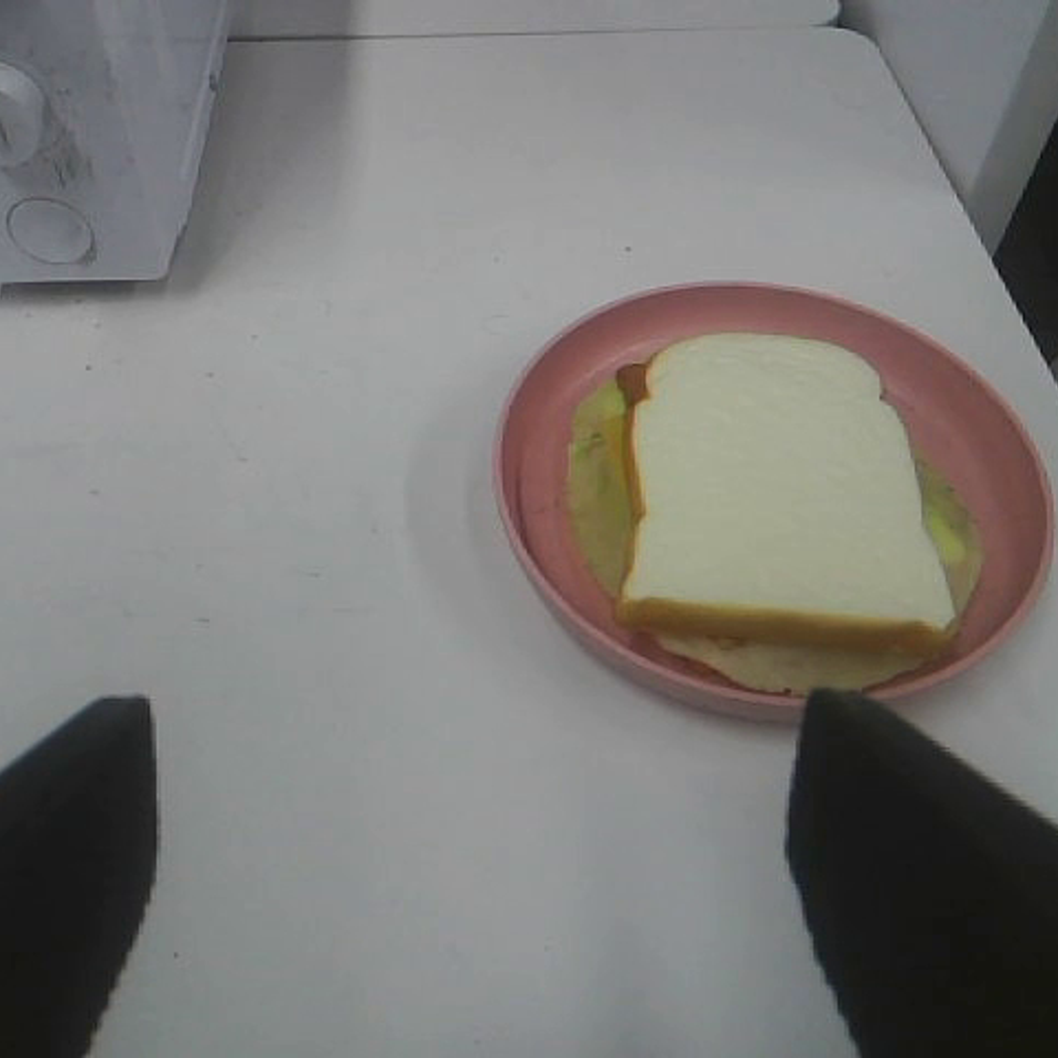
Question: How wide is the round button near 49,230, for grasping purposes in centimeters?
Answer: 3.6 cm

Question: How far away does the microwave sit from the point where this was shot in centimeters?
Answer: 43.5 cm

